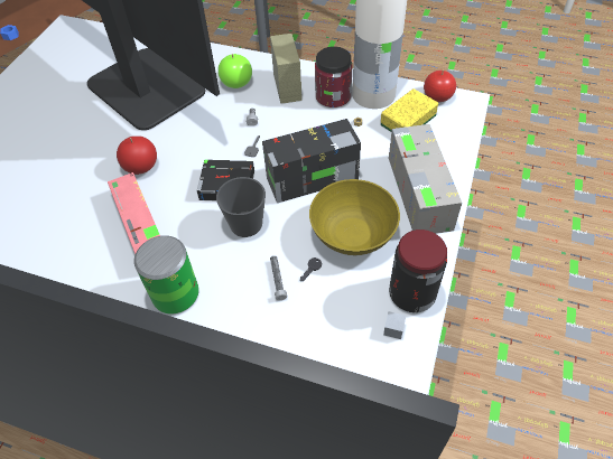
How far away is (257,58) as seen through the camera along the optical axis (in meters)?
1.241

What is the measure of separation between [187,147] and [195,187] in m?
0.105

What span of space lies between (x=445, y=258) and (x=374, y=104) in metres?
0.452

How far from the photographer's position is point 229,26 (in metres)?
2.371

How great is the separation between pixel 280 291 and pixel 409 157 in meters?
0.311

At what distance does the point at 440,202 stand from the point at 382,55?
0.313 metres

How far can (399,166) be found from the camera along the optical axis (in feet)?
3.216

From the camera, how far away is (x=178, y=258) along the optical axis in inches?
31.81

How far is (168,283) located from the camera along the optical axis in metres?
0.808

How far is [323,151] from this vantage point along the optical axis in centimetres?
93.8

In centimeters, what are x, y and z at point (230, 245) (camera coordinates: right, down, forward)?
(-12.6, 2.7, 95.1)

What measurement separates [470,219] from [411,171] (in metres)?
0.877

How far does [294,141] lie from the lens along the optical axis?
3.130 feet

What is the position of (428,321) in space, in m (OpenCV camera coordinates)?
(0.182, 0.137, 0.861)

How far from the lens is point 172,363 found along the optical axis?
61.1cm

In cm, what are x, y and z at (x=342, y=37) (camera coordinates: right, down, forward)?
(14.6, -78.1, 230.2)

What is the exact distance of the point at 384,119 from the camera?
108.4cm
